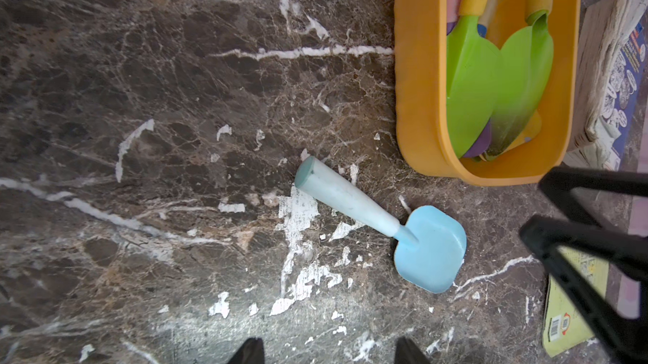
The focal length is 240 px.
[INFO] the blue shovel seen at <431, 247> left or right of hand: right
[INFO] forward distance from fingertips along the gripper's axis to the blue shovel: 13.7 cm
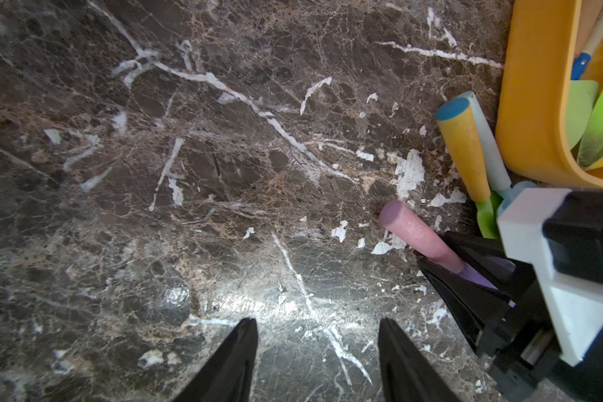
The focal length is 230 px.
[INFO] the yellow handle seen at <454, 116> left or right of hand: right
[INFO] forward distance from fingertips along the gripper's axis to the yellow handle seen at <454, 116>: 12.5 cm
